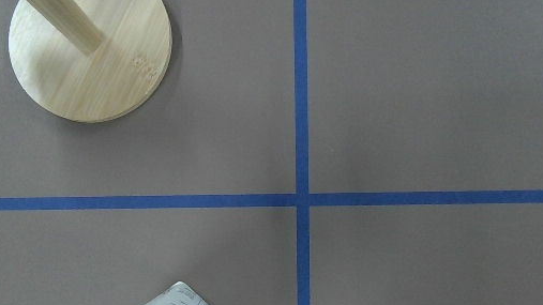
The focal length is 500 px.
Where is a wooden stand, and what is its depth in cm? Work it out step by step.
Pixel: (91, 26)
Endpoints: (9, 43), (170, 43)
Size in pixels = 170 - 9 = 161 px
Actual size ≈ 12.6 cm
Depth = focal length * actual size / size in pixels = 500 * 12.6 / 161 = 39.1 cm
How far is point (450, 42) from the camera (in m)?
0.38
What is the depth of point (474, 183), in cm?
38.0
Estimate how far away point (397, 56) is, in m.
0.38
